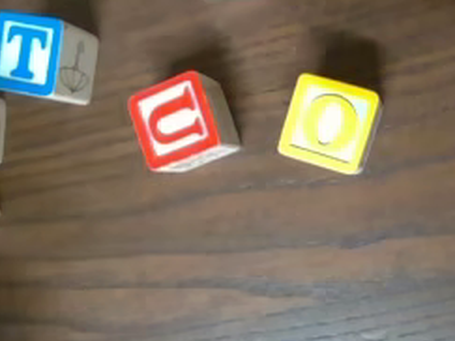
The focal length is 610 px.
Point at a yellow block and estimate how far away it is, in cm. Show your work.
Location: (330, 124)
Endpoints: (288, 111), (371, 136)
Size in pixels = √((371 - 288)² + (136 - 111)²) = 87 px
Actual size ≈ 3.1 cm
Depth = focal length × actual size / size in pixels = 610 × 3.1 / 87 = 21.7 cm
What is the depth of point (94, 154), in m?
0.271
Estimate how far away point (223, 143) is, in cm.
23.0
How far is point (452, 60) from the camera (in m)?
0.232
